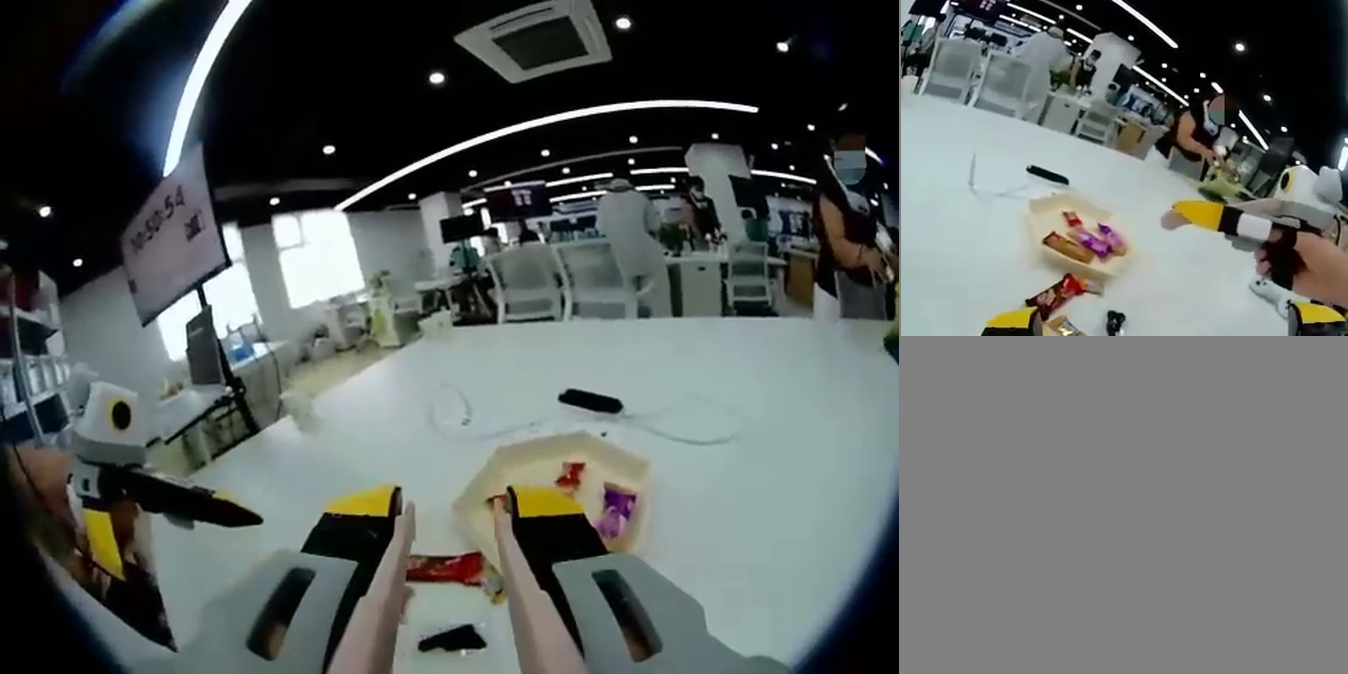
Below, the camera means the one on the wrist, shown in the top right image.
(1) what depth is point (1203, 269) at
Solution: 0.491 meters
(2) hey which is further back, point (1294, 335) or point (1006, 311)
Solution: point (1006, 311)
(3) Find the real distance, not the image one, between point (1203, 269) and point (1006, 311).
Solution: 0.458 meters
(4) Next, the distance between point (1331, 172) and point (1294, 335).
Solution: 0.206 meters
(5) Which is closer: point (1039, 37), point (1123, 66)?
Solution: point (1039, 37)
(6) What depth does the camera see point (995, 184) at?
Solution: 0.418 meters
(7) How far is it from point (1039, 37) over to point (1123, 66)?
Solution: 2.055 meters
